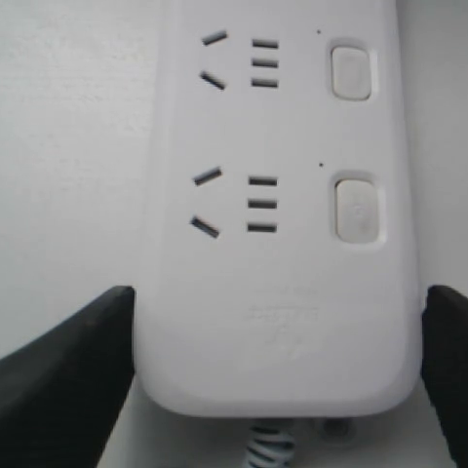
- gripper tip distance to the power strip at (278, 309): 13 mm.
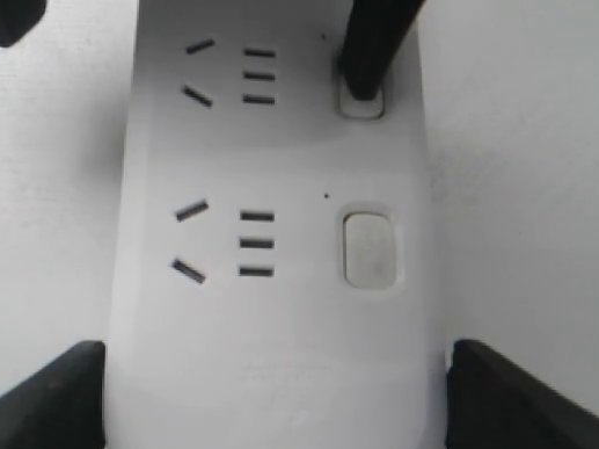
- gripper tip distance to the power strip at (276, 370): 12 mm.
